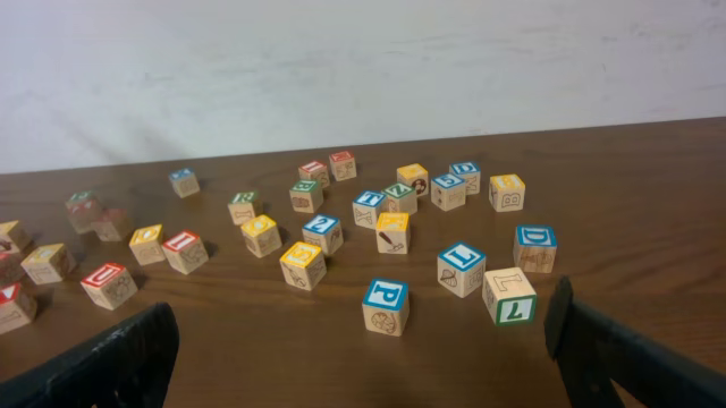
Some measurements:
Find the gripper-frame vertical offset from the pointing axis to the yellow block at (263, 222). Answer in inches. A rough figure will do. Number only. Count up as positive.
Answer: -4
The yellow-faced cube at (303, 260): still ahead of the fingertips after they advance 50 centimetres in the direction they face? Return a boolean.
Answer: false
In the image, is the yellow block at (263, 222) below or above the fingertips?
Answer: above
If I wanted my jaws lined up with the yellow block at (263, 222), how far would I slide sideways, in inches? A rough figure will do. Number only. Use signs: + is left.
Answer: 4
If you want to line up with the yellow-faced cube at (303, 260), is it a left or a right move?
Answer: left
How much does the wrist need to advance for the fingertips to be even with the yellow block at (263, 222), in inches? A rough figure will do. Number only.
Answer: 11
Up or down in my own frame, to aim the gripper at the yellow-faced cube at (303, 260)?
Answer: down
